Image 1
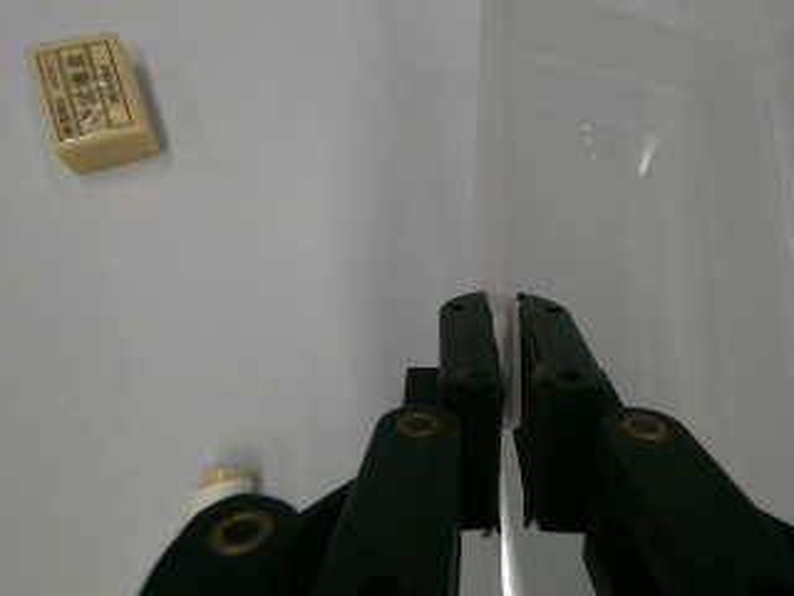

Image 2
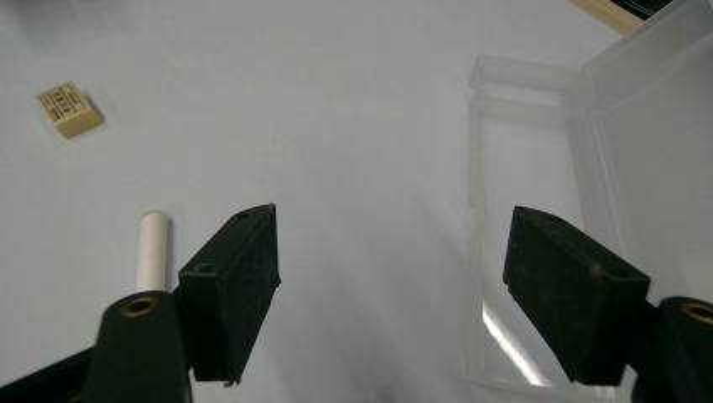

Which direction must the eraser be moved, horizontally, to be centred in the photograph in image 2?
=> right
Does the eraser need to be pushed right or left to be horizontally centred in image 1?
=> right
